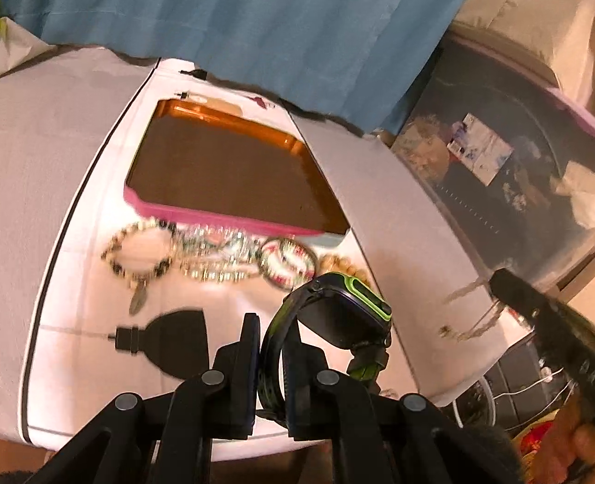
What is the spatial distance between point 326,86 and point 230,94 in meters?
0.212

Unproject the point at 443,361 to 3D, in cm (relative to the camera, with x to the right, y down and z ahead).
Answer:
(18.2, 14.3, 29.3)

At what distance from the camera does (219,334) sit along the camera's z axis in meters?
0.190

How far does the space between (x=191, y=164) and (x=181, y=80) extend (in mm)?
323

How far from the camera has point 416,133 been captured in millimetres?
722

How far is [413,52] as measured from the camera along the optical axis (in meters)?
0.555

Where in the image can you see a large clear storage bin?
[527, 176]

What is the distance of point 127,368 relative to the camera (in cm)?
13.9

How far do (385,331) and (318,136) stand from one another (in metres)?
0.535

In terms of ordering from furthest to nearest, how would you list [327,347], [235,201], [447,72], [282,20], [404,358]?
[447,72], [282,20], [235,201], [404,358], [327,347]

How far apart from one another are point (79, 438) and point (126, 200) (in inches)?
8.88

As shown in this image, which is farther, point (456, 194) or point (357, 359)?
point (456, 194)

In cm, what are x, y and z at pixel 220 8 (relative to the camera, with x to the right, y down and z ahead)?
(-15.0, -50.3, 44.1)

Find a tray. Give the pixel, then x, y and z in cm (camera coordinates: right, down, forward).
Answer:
(228,176), at (-8.2, -7.9, 32.7)

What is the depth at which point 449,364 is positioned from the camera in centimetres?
29.5

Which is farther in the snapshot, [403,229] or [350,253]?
[403,229]

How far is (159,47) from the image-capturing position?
17.90 inches

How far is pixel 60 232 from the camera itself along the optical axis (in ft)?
0.554

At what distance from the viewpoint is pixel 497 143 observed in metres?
0.486
